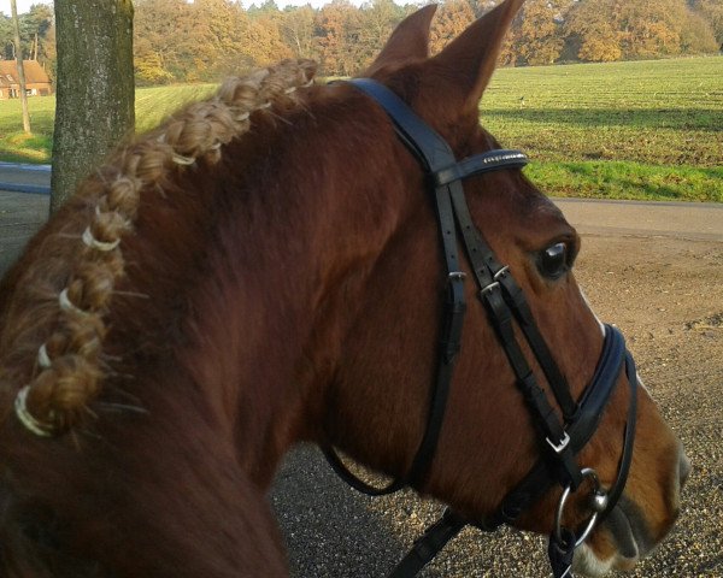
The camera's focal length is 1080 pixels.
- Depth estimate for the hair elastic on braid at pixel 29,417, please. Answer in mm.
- 1082 mm
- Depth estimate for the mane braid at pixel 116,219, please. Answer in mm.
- 1183 mm
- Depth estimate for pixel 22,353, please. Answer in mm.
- 1127 mm
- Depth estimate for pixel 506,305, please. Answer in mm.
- 1467 mm
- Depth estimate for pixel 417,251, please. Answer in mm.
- 1403 mm
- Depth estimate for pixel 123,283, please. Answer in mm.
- 1166 mm
